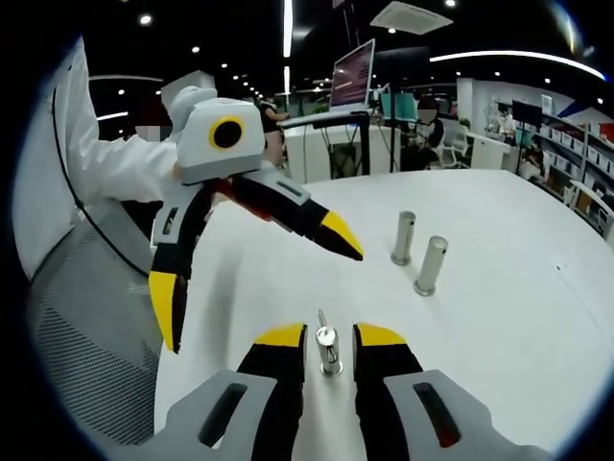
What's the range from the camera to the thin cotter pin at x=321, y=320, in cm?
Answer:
18.6 cm
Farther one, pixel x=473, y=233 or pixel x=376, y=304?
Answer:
pixel x=473, y=233
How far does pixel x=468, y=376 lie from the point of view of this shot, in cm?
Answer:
10.8 cm
